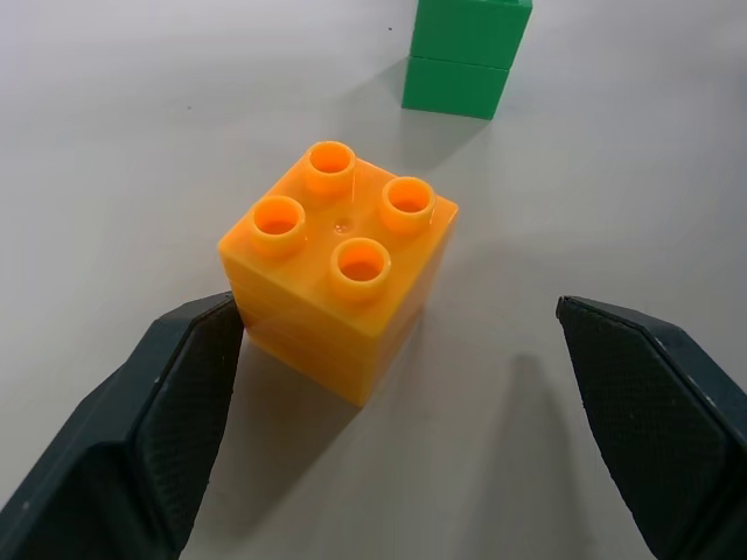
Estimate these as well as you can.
**Taking the green cube located at (439, 86) as the starting point, is the orange-yellow cube located at (330, 261) up or down in the frame?
[A] up
[B] down**
[B]

**Would a finger opening of 3 centimetres be wide enough for the green cube located at (439, 86)?
[A] Yes
[B] No**
[A]

**When the green cube located at (439, 86) is the comparison point, does the orange-yellow cube located at (330, 261) sit farther from the camera or closer to it?
[A] closer
[B] farther**
[A]

